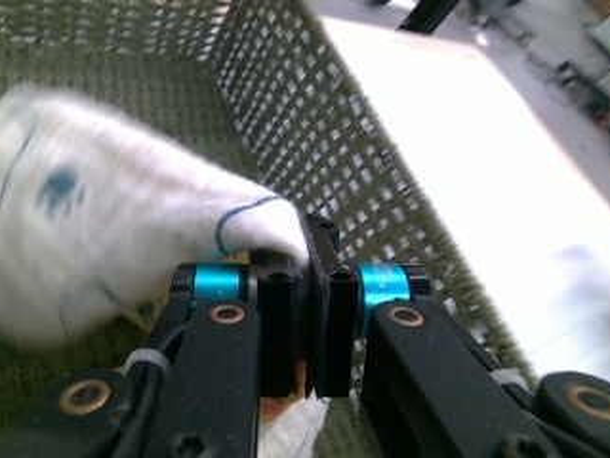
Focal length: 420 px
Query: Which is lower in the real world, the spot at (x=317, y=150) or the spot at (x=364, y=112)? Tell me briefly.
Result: The one that's lower is the spot at (x=317, y=150).
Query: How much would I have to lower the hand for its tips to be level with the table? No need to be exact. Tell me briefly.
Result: The tool tip's height over the table is 145 mm.
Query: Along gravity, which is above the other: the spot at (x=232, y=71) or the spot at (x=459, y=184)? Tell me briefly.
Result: Of the spot at (x=232, y=71) and the spot at (x=459, y=184), the spot at (x=232, y=71) is higher.
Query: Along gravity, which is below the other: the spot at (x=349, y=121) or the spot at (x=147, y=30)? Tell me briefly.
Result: The one that's lower is the spot at (x=147, y=30).
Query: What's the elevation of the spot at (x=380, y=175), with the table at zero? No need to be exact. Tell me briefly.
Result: Measured up from the table, the spot at (x=380, y=175) is at 106 mm.
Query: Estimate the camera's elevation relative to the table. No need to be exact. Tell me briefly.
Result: The camera is 231 mm above the table.
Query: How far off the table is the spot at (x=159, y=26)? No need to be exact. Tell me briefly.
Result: The spot at (x=159, y=26) is 35 mm above the table.
